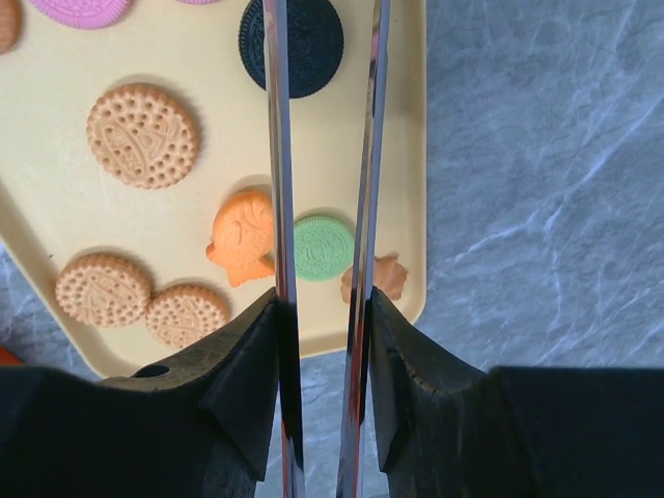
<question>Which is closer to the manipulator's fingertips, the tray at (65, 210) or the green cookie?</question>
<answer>The green cookie.</answer>
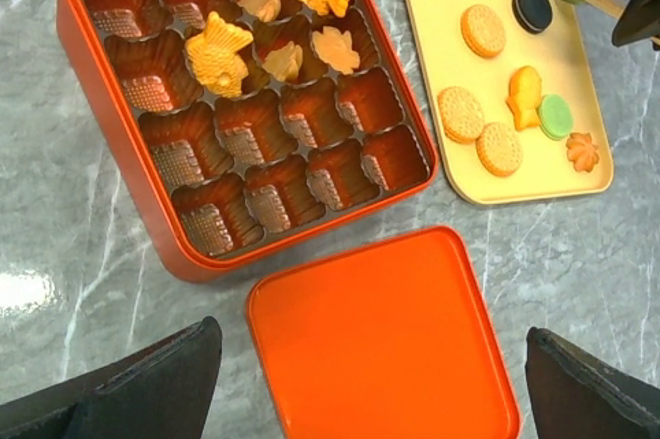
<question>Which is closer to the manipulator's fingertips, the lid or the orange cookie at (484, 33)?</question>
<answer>The lid.</answer>
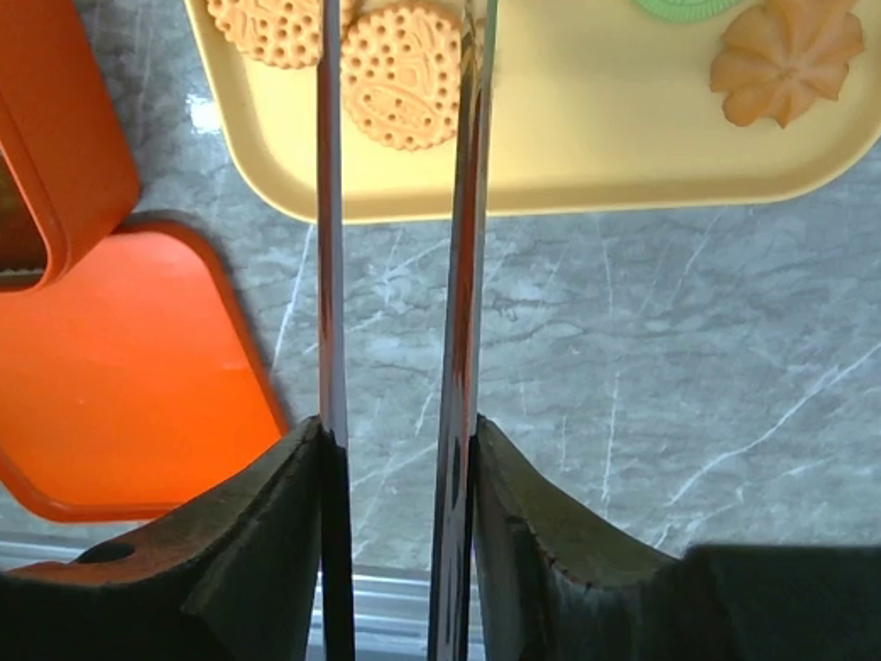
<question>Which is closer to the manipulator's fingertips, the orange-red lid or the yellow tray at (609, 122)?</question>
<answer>The yellow tray.</answer>
